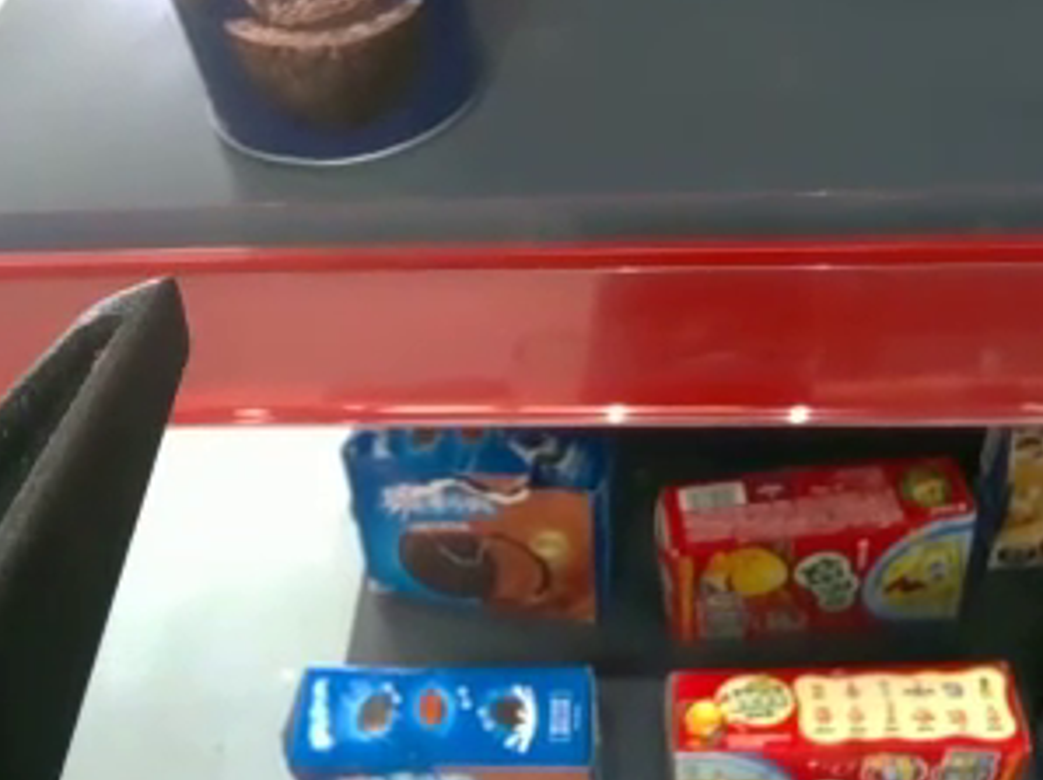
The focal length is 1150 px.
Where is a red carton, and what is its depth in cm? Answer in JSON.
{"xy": [883, 746], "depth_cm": 47.9}
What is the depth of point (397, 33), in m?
0.24
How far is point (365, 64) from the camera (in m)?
0.24
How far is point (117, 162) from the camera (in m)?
0.26
